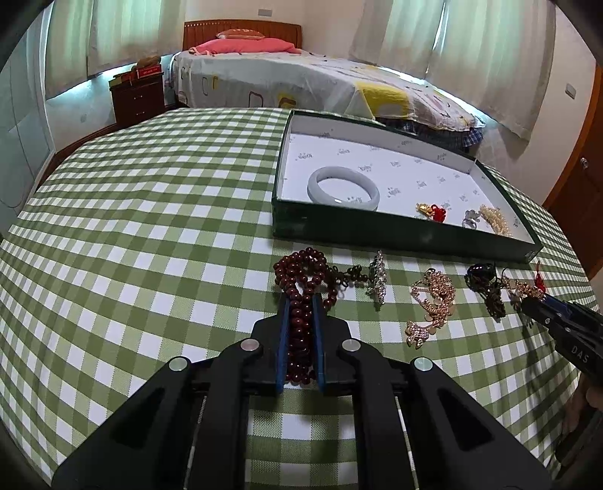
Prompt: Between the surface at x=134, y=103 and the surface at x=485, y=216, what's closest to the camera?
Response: The surface at x=485, y=216.

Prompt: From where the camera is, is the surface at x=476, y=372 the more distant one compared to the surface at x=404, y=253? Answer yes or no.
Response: No.

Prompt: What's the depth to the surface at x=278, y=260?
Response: 157 millimeters.

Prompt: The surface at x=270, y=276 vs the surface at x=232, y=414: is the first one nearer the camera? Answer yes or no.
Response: No.

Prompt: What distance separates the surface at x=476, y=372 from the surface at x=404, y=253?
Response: 114 millimeters.

